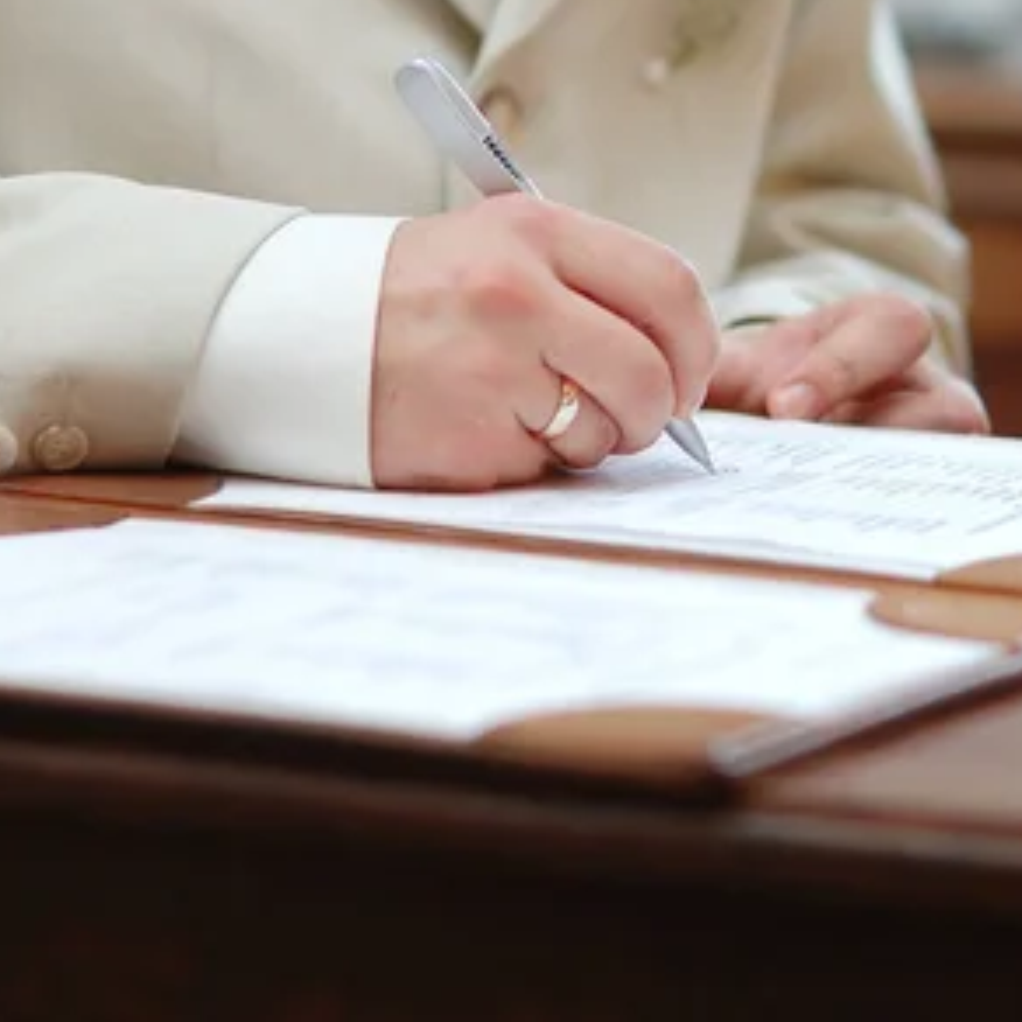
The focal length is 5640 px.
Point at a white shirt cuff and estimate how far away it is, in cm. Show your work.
Position in the image: (295, 358)
Opposite edges: (253, 474), (344, 215)
Apparent span = sqrt((344 - 253)**2 + (474 - 215)**2) = 275 px
Physical span ~ 7.5 cm
Distance from the camera = focal length * physical span / apparent span = 5640 * 7.5 / 275 = 153.8 cm
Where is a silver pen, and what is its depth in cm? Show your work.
Position in the image: (491, 169)
Opposite edges: (407, 61), (712, 467)
Apparent span = sqrt((712 - 407)**2 + (467 - 61)**2) = 508 px
Physical span ~ 14.1 cm
Distance from the camera = focal length * physical span / apparent span = 5640 * 14.1 / 508 = 156.5 cm
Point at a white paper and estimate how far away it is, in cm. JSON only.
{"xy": [299, 628], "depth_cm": 130.9}
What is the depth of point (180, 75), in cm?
173.7
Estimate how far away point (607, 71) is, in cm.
186.1
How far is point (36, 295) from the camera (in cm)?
155.0
